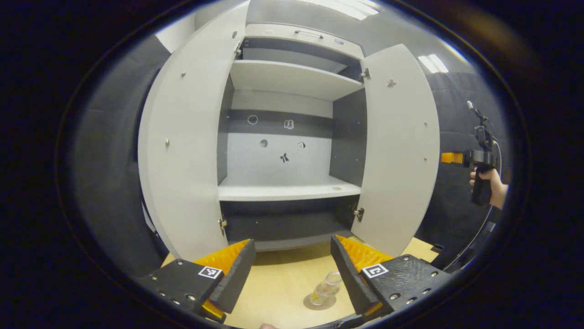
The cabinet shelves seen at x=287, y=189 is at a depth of 0.470 meters.
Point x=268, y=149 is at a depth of 0.660 meters.
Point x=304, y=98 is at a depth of 0.654 meters.
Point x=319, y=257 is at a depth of 0.457 meters.
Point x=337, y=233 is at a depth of 0.467 meters.
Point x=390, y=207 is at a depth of 0.352 meters.
